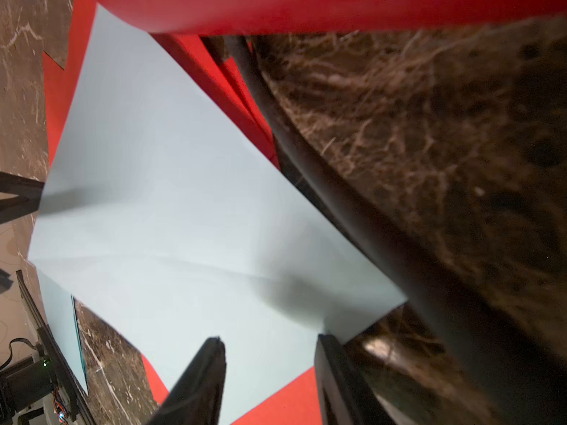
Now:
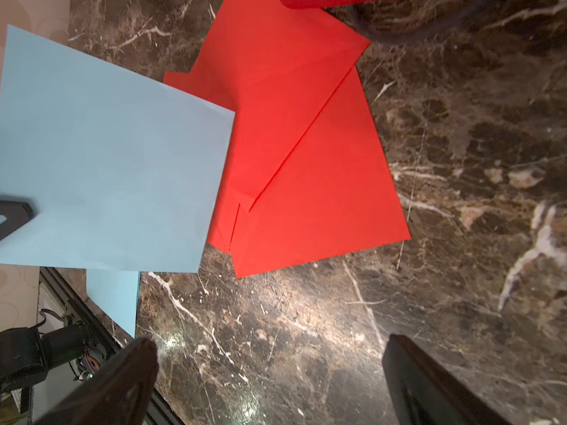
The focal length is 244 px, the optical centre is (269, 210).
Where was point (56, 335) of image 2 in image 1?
[19, 378]
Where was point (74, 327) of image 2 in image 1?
[40, 365]
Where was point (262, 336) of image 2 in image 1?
out of view
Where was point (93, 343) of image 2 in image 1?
[60, 384]
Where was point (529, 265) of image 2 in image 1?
out of view
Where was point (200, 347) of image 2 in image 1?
out of view
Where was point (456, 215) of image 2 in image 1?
out of view
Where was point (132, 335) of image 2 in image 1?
[86, 393]
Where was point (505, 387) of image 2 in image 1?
out of view
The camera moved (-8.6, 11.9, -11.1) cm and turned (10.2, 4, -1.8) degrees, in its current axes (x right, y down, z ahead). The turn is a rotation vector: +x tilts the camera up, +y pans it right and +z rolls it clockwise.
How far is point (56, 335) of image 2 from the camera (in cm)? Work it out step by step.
Same point in image 1: (19, 378)
Lens distortion: small, but non-square pixels can throw off triangulation
Depth by eye: about 46.1 cm
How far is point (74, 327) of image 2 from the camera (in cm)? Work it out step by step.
Same point in image 1: (40, 365)
Lens distortion: small, but non-square pixels can throw off triangulation
Depth by eye: about 48.7 cm
